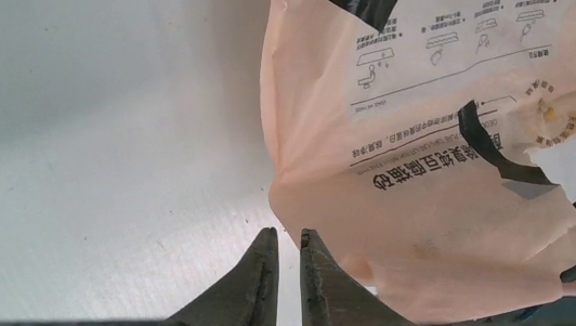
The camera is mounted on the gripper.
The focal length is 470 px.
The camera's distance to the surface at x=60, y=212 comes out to 22.1cm.
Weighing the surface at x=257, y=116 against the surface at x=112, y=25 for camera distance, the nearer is the surface at x=112, y=25.
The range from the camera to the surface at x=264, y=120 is 22.8cm.
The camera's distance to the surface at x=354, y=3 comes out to 22.3cm.
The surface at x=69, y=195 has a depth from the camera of 22.2cm.
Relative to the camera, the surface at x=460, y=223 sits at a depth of 22.5cm.
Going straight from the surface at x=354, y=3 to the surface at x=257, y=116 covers 7.6cm.
